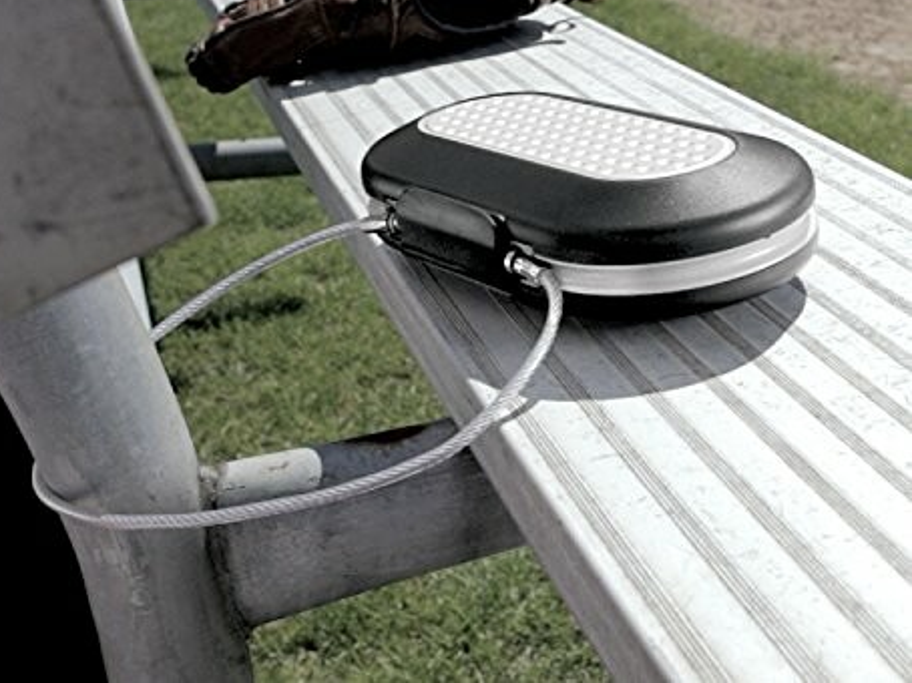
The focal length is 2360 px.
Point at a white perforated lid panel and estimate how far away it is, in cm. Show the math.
Pixel: (579, 135)
Opposite edges: (422, 119), (728, 155)
Size in pixels = √((728 - 422)² + (155 - 119)²) = 308 px
Physical size ≈ 16.0 cm
Depth = focal length × physical size / size in pixels = 2360 × 16.0 / 308 = 122.6 cm
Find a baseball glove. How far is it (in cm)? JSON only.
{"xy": [388, 3], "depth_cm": 165.9}
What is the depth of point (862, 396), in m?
1.07
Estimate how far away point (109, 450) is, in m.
1.10
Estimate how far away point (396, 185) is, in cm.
124.9
